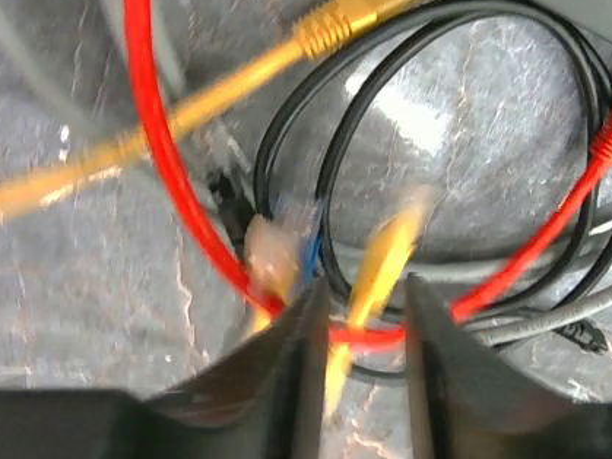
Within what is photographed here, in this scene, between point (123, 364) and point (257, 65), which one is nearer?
point (257, 65)

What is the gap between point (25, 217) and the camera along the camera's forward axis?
195 mm

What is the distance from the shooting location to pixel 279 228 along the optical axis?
152mm

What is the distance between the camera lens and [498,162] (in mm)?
201

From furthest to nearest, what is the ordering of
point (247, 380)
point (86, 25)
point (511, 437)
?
1. point (86, 25)
2. point (247, 380)
3. point (511, 437)

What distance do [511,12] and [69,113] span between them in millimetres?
134

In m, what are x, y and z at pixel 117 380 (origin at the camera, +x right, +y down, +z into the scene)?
(-0.075, 0.061, 0.241)

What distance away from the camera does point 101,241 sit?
0.668 ft

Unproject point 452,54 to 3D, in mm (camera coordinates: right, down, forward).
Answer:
(46, -56, 177)

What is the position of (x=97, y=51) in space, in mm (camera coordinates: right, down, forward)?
(-59, -50, 168)

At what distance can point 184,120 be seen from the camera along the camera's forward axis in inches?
6.75

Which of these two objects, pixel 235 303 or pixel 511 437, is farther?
pixel 235 303

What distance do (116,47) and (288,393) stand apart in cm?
12.4

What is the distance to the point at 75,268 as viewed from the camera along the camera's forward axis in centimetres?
20.8

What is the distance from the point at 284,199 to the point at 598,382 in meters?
0.199

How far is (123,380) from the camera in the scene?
24.1 centimetres

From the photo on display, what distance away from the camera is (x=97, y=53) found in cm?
16.8

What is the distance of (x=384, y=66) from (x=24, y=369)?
178 millimetres

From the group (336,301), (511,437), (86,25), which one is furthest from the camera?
(336,301)

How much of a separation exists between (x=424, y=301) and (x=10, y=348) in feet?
0.568

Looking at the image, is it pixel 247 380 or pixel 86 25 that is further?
pixel 86 25

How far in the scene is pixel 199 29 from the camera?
0.166m

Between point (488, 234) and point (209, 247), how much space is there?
120mm
